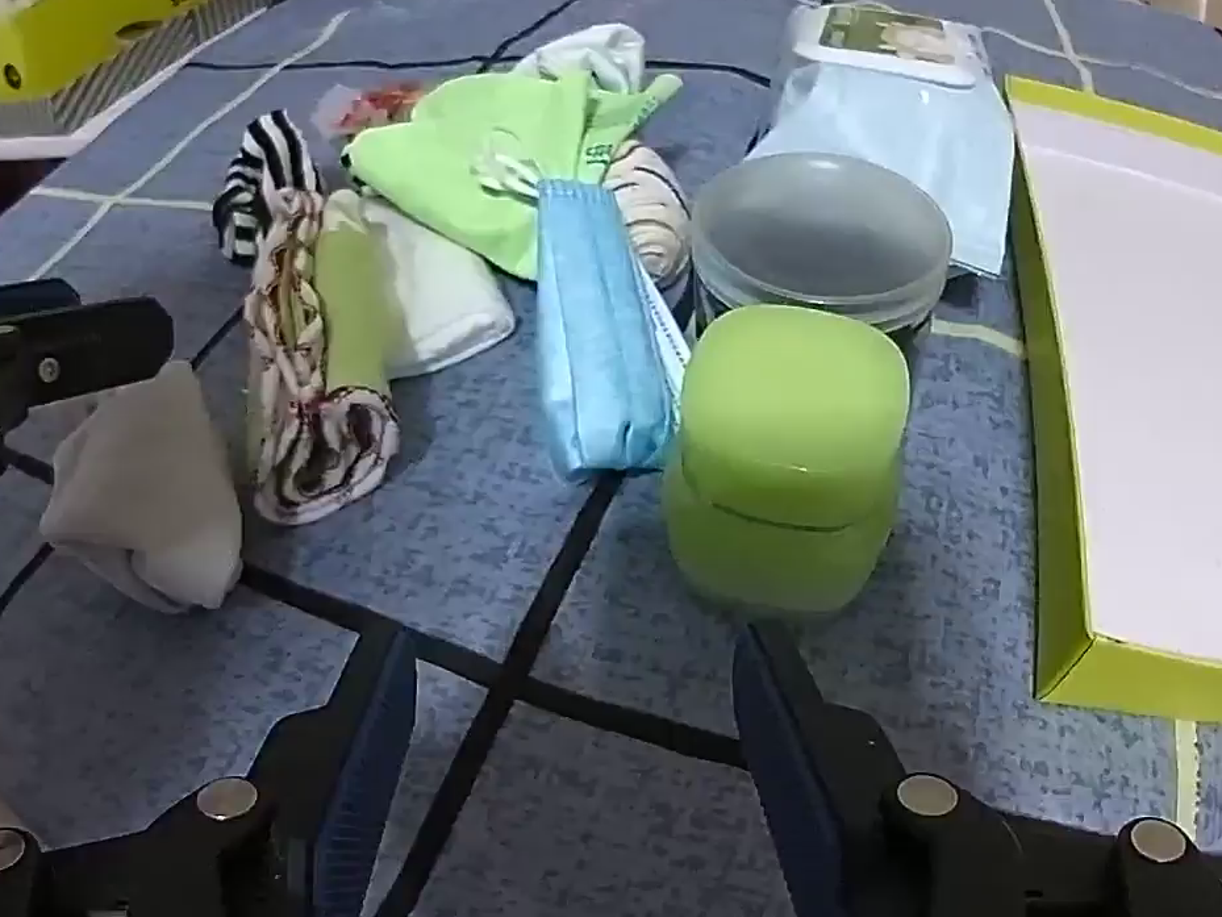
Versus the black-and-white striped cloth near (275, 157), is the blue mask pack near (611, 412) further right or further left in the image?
right
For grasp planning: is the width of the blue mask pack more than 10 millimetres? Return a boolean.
true
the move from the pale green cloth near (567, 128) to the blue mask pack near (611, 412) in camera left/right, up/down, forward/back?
right 11 millimetres, then down 96 millimetres, then back 56 millimetres
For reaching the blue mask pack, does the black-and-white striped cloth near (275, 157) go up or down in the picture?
down
